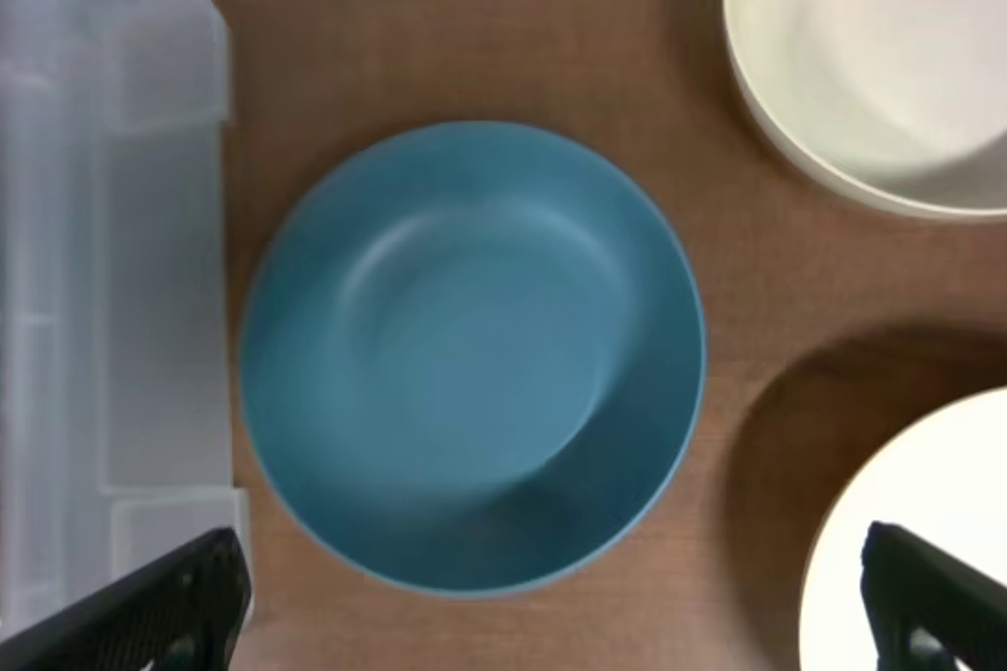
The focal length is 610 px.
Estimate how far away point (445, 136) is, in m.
0.278
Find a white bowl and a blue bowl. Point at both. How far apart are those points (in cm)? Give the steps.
White bowl: at (957, 106), depth ≈ 30.2 cm
Blue bowl: at (472, 349), depth ≈ 30.8 cm
Offset across the image ≈ 27.0 cm
Depth offset = 30.8 − 30.2 = 0.6 cm
Distance = √(offset across the image² + depth offset²) = √(27.0² + 0.6²) = 27.0 cm
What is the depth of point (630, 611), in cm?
28.2
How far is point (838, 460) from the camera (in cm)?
28.2
